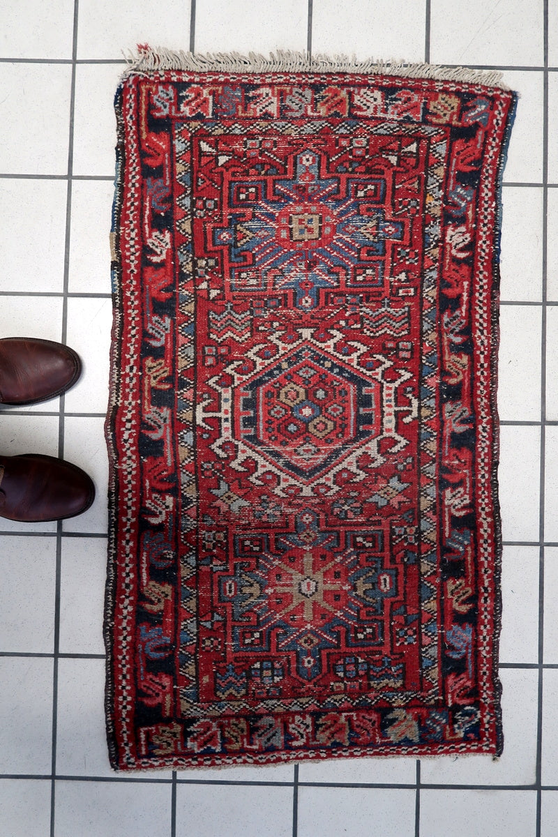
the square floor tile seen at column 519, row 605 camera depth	1.149 m
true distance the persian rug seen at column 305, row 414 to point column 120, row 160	0.517 m
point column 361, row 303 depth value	1.121 m
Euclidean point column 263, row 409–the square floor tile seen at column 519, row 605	0.547 m
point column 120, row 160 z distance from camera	1.116 m
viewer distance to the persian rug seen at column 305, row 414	1.128 m
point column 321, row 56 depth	1.123 m
